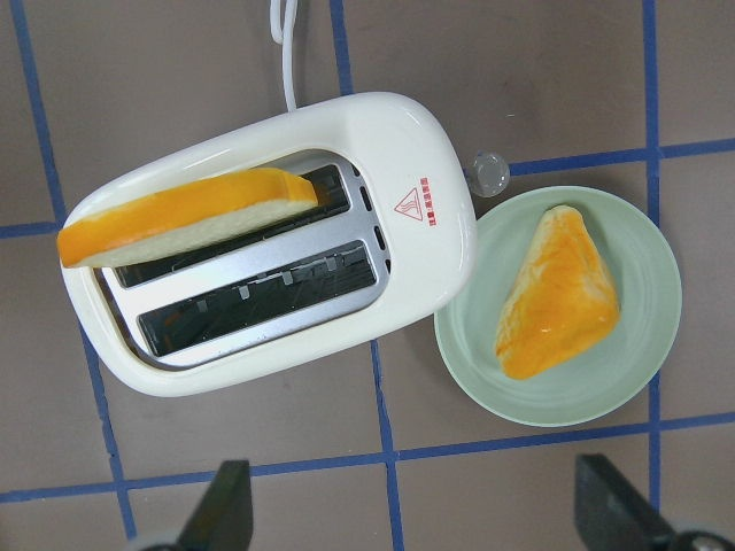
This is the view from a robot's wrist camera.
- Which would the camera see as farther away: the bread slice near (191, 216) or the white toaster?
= white toaster
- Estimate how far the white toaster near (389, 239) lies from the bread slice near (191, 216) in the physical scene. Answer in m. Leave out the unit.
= 0.110
